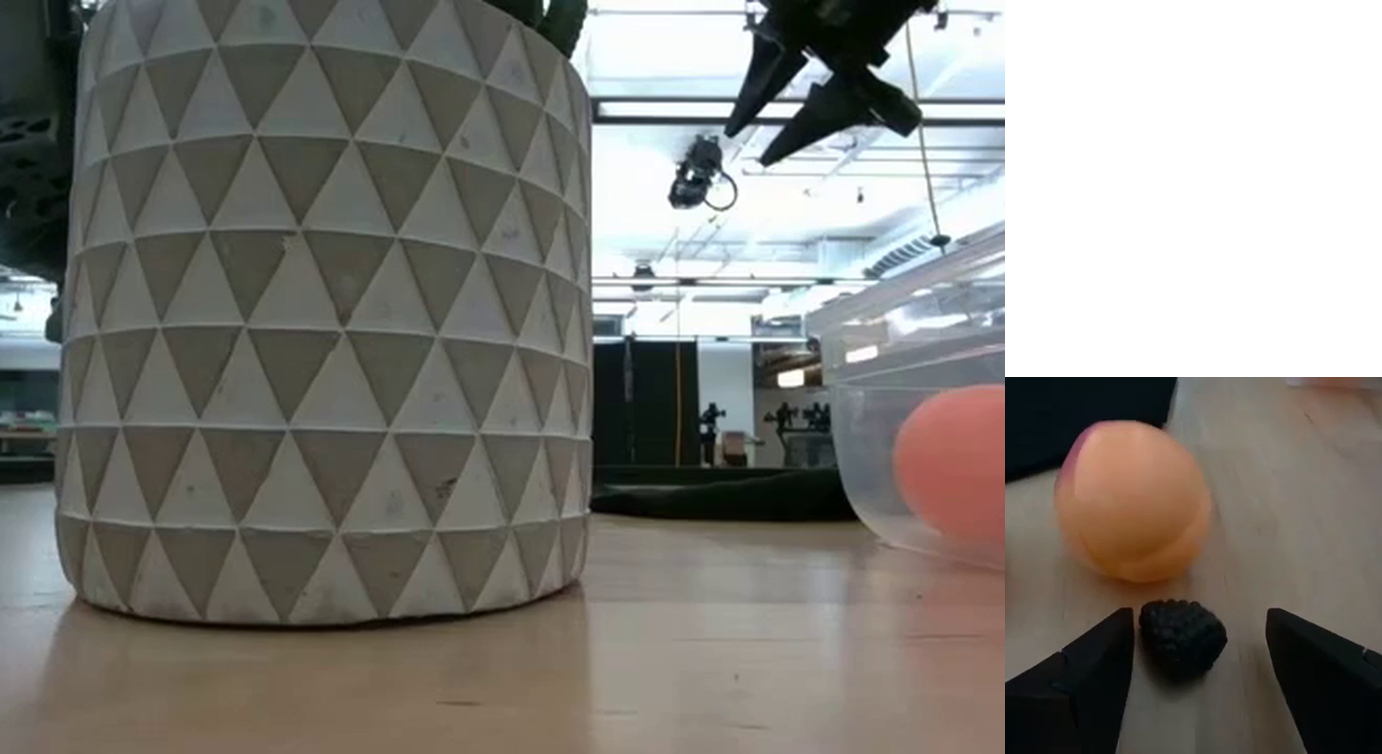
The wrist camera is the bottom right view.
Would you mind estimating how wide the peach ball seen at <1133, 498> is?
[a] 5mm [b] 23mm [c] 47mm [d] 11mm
[c]
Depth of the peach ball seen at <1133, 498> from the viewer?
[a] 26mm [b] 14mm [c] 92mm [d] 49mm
[c]
